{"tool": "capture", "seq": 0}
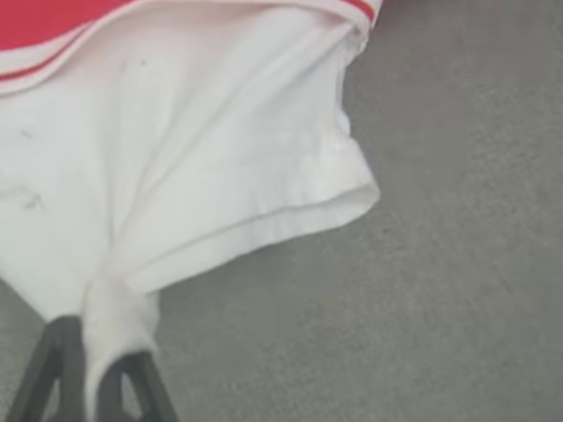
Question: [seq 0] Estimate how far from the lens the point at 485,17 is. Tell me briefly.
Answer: Roughly 29.4 cm.

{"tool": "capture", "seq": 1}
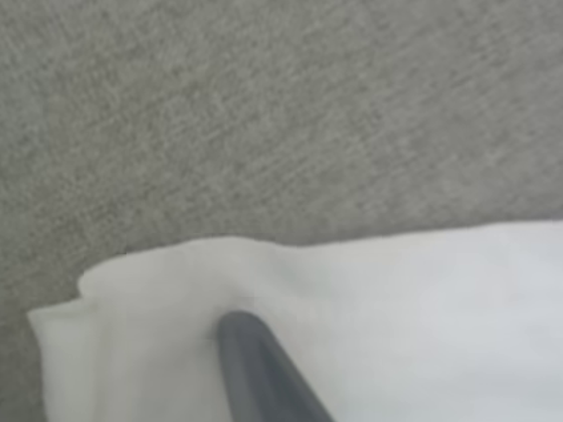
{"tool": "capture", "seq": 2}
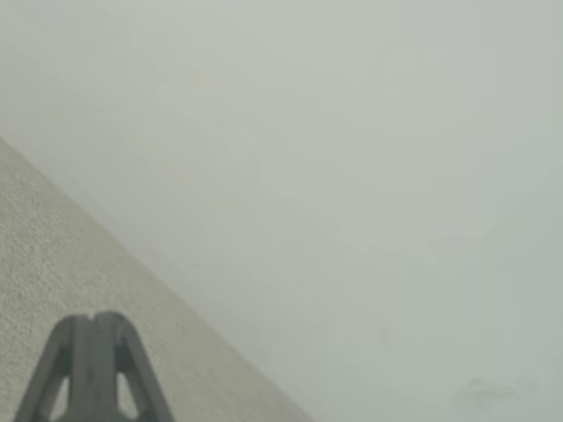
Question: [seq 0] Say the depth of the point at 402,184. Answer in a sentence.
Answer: The point at 402,184 sits about 24.1 cm away.

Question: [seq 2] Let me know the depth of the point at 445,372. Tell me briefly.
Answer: 86.5 cm from the camera.

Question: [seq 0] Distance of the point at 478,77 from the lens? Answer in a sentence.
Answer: I'd say 27.7 cm.

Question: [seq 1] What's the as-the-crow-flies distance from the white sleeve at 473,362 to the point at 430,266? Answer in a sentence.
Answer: It's about 1.7 cm.

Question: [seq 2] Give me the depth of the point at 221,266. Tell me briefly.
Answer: 73.3 cm.

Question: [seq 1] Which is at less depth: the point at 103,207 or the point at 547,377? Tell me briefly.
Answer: Should be the point at 103,207.

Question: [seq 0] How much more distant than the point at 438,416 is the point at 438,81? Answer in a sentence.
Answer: Depth difference is 6.0 cm.

